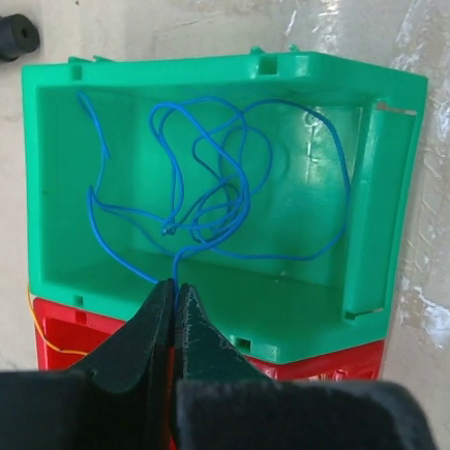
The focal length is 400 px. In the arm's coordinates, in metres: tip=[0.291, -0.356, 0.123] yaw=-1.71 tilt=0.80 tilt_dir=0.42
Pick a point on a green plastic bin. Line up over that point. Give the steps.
Green plastic bin: pixel (286, 312)
Going straight down, the gripper lands at: (266, 236)
Offset right in the picture ≈ 0.027 m
Offset up in the picture ≈ -0.025 m
Picture right, in the arm's axes = (cos(yaw), sin(yaw)) = (cos(-1.71), sin(-1.71)) = (-0.139, -0.990)
Picture up, in the arm's axes = (-sin(yaw), cos(yaw)) = (0.990, -0.139)
Move = offset right · picture right + offset up · picture up = 0.027 · (-0.139, -0.990) + (-0.025) · (0.990, -0.139) = (-0.029, -0.023) m
Target = tip + move = (0.291, -0.356) + (-0.029, -0.023) = (0.262, -0.379) m
Distance to move = √((-0.029)² + (-0.023)²) = 0.037 m
Lined up before moving (within 0.02 m)? 0.037 ≥ 0.02, so no
